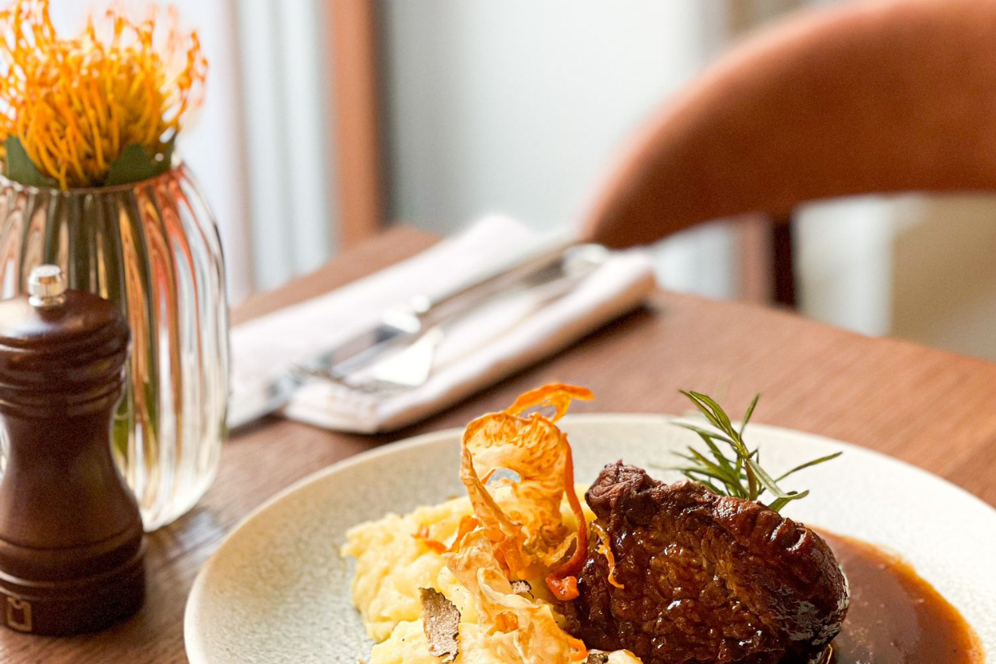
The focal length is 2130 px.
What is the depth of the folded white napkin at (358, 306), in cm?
108.1
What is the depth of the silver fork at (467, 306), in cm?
104.8
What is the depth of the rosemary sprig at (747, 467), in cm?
77.6
